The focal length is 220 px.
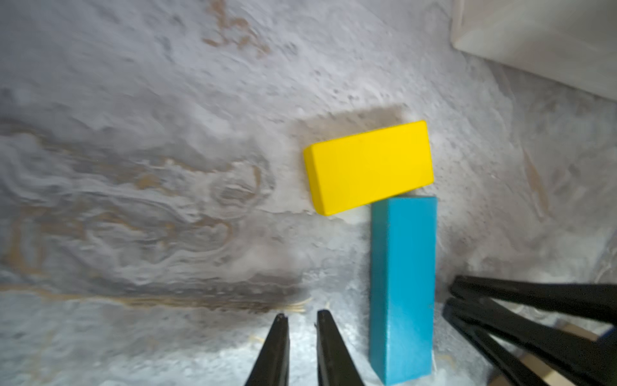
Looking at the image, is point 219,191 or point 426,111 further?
point 426,111

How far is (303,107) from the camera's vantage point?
102 millimetres

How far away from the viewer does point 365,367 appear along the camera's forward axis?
4.73 inches

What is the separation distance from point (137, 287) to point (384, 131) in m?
0.122

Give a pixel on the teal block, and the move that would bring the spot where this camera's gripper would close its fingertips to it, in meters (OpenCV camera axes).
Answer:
(402, 284), offset (0.048, -0.011, 0.009)

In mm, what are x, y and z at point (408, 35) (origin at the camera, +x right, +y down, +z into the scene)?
(56, -80, 114)

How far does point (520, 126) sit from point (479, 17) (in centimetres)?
7.5

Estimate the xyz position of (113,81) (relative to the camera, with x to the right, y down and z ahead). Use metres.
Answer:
(-0.073, -0.042, 0.083)

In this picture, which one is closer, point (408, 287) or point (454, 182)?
point (408, 287)

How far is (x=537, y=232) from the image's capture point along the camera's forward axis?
0.492 feet

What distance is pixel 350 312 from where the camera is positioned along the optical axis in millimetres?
116

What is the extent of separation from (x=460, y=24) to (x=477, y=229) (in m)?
0.110

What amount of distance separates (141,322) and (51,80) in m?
0.093

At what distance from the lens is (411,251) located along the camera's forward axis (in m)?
0.105

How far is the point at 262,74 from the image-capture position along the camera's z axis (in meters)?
0.097

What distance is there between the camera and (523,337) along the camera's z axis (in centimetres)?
9.6

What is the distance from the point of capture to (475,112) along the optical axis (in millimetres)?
129

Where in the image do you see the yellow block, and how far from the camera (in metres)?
(369, 167), 0.096 metres
